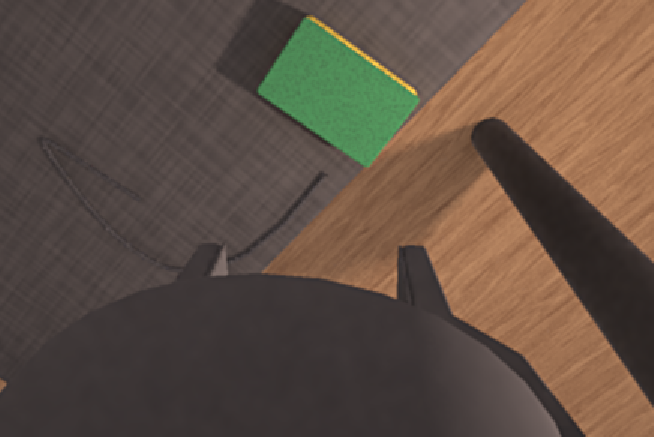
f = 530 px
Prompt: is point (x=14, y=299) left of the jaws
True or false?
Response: true

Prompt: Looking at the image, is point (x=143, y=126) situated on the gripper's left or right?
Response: left

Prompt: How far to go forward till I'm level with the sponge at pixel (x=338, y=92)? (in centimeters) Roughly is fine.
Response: about 23 cm

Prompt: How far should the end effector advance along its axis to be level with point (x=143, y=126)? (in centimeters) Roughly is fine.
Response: about 27 cm

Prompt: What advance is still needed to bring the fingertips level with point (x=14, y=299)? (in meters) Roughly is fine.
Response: about 0.27 m

